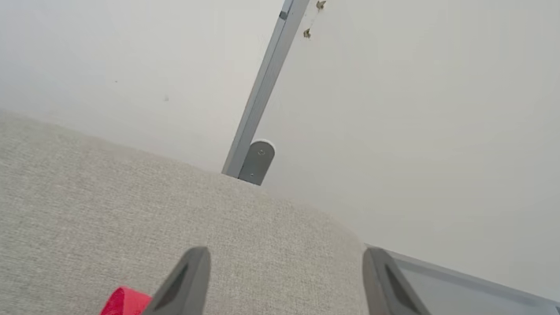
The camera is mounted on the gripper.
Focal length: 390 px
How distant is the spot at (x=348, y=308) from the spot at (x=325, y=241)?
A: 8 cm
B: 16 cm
A
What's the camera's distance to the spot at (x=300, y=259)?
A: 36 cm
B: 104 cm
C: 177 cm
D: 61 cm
A
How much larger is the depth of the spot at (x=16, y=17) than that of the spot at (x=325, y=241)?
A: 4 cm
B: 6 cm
B
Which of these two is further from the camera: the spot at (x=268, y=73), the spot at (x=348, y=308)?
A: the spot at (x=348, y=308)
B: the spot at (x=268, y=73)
B
